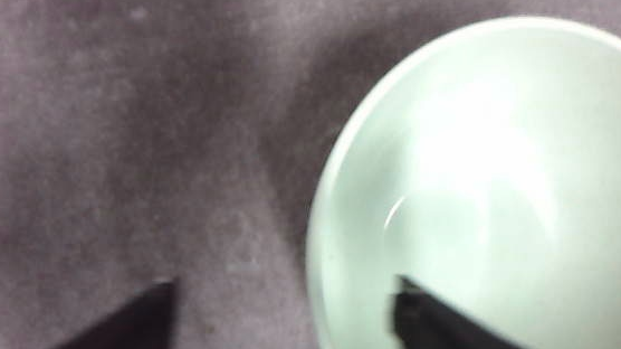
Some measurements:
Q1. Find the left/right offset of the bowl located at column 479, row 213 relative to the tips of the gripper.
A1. Estimate: 7.4 cm right.

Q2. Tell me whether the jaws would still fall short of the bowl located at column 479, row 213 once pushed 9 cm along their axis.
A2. No.

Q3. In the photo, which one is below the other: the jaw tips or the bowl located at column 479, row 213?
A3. In the photo, the jaw tips are below the bowl located at column 479, row 213.

